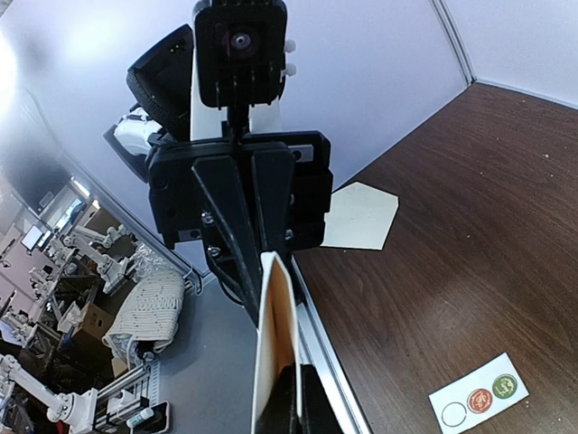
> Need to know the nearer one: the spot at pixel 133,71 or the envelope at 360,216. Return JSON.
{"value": "spot at pixel 133,71"}
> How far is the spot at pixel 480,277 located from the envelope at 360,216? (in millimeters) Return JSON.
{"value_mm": 301}
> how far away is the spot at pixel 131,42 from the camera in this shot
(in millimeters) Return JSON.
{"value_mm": 534}
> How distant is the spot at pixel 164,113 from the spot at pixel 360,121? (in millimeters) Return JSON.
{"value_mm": 652}
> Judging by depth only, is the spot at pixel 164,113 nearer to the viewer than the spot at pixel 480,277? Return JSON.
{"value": true}
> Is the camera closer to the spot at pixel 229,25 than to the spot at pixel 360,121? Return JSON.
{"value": true}
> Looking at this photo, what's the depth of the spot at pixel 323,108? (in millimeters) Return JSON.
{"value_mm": 724}
